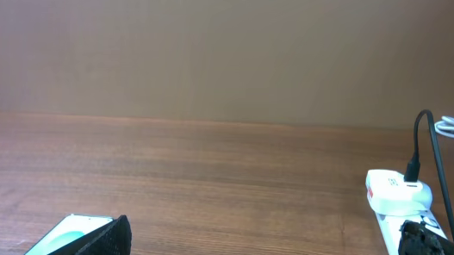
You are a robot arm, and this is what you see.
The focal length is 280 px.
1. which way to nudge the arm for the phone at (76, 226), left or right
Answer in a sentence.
Relative to the gripper, the phone at (76, 226) is on the left.
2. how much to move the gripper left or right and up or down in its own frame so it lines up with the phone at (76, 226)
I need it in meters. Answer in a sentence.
The sideways and vertical offset from the gripper's axis to the phone at (76, 226) is 0.233 meters left and 0.174 meters down.
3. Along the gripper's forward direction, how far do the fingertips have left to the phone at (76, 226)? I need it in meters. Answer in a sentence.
In the gripper's forward direction, the gap from the tips to the phone at (76, 226) measures 0.186 meters.
